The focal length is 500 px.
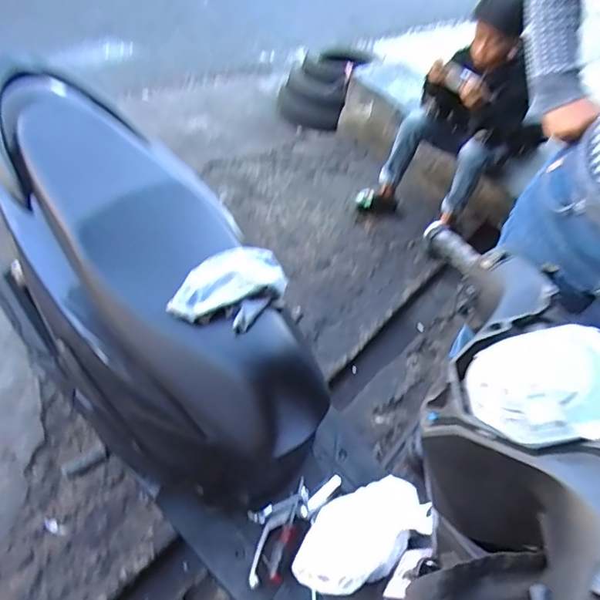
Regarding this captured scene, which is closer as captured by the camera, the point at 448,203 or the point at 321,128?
the point at 448,203

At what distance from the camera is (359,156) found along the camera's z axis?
2.348 metres

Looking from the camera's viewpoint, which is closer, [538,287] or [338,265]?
[538,287]

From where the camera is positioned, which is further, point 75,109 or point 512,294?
point 75,109

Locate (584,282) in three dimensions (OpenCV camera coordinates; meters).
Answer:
(0.446, -0.027, 0.779)

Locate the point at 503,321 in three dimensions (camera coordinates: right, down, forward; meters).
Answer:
(0.190, 0.020, 0.464)

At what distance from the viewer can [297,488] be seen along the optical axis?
982 mm

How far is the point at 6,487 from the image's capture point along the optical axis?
1.243 metres

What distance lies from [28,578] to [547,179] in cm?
134.0

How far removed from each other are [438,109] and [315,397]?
4.574ft

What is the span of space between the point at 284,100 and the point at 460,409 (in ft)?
8.202

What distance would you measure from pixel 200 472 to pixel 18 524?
2.017ft

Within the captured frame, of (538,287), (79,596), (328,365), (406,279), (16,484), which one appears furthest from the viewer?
(406,279)

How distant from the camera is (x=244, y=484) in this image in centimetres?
99.9

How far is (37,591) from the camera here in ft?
3.628

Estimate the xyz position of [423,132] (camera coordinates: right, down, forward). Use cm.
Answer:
(45.4, -61.9, 183.0)

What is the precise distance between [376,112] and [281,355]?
180.1cm

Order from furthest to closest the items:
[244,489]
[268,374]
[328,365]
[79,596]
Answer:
1. [328,365]
2. [79,596]
3. [244,489]
4. [268,374]

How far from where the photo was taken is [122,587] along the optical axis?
1.127m

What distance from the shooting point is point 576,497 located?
320 mm

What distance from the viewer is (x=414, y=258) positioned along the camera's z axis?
6.261ft

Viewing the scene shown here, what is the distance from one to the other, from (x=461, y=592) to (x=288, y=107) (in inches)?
100.66

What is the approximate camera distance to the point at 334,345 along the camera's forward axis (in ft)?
5.246
